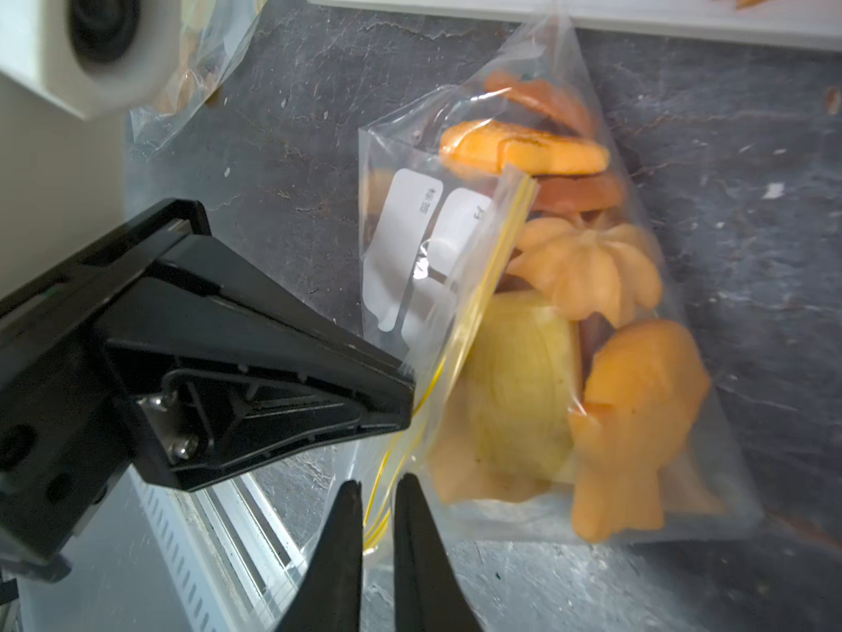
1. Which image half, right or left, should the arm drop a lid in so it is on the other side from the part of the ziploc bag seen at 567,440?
Left.
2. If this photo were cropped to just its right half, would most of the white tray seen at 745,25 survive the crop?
Yes.
